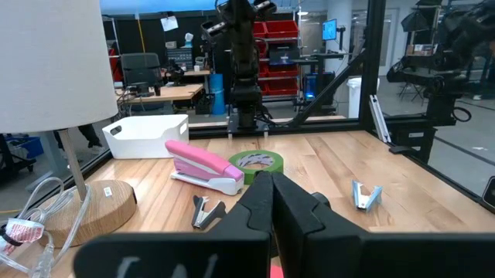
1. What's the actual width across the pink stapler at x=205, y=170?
6.6cm
